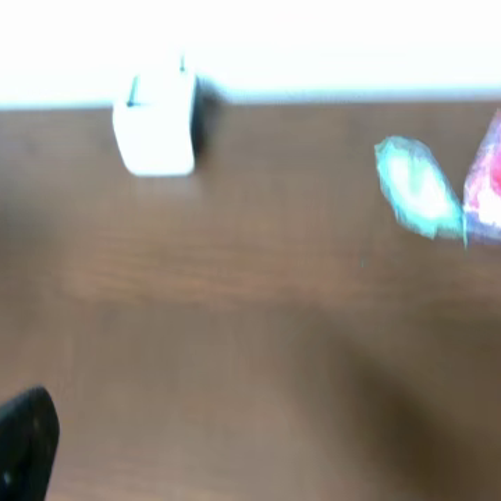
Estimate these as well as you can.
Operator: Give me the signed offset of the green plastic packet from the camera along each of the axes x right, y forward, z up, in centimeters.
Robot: (14.1, 43.1, 5.3)
